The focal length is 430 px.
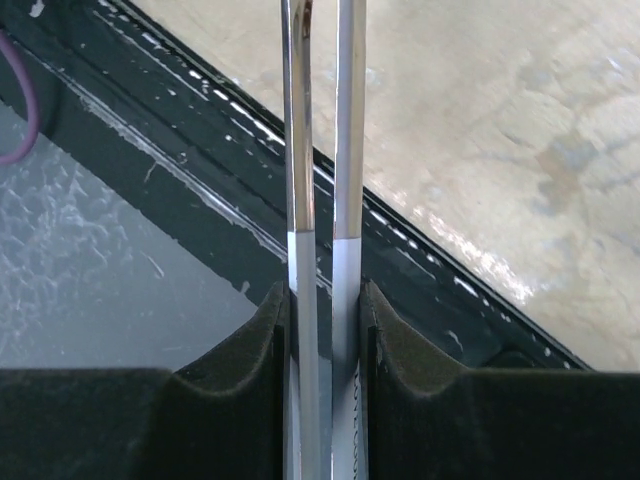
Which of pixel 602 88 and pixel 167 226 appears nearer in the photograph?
pixel 602 88

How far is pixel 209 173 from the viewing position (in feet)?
0.955

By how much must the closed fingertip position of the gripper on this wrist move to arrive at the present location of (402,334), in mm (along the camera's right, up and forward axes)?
(16, -3, -53)

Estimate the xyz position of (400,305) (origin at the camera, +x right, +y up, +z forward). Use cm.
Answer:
(5.3, -4.3, 28.1)

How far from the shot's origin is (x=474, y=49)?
0.735ft

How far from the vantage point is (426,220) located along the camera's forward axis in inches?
10.37

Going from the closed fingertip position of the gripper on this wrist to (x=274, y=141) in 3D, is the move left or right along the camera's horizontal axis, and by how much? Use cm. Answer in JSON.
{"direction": "left", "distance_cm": 3.1}

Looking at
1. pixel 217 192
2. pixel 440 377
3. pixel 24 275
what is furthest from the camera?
pixel 24 275

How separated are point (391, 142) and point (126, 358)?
0.291m

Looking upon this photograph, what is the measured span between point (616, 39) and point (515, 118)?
0.184 feet

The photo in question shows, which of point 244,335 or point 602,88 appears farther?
point 602,88

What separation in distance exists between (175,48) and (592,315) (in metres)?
0.304

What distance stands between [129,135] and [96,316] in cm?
16.6

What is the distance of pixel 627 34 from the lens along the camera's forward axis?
202 millimetres

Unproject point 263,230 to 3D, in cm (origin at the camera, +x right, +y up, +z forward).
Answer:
(-3.8, 0.6, 29.3)

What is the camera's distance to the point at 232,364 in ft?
0.261

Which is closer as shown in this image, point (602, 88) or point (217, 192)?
point (602, 88)

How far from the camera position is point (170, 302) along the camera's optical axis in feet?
1.116

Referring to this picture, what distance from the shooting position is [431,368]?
76 mm

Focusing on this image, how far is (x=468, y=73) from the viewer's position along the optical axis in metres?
0.229

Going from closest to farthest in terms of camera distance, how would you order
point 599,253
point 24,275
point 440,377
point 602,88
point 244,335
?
1. point 440,377
2. point 244,335
3. point 602,88
4. point 599,253
5. point 24,275

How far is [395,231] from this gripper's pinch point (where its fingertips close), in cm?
13.0

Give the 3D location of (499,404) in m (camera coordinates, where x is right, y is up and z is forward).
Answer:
(0.015, -0.013, 0.034)

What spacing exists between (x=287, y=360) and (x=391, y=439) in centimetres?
4.6

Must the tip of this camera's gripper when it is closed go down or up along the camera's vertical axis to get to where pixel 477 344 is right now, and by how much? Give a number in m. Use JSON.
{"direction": "down", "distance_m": 0.050}

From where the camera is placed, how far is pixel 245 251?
302 mm

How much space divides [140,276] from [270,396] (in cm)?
28.9
